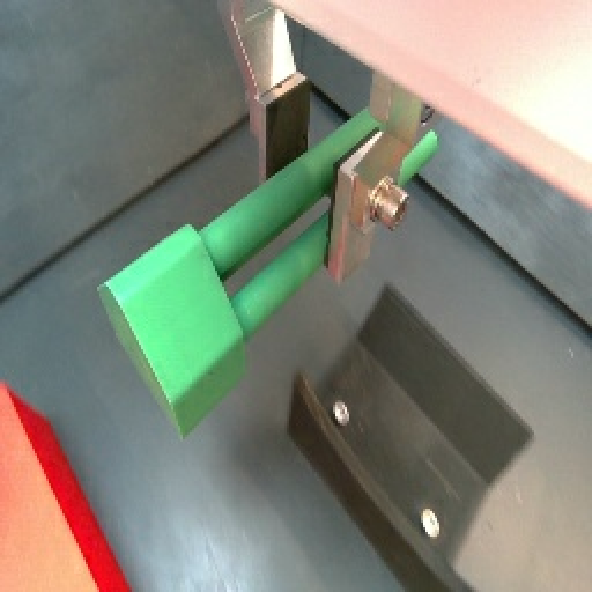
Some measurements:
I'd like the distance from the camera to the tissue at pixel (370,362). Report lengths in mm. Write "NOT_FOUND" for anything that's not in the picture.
NOT_FOUND
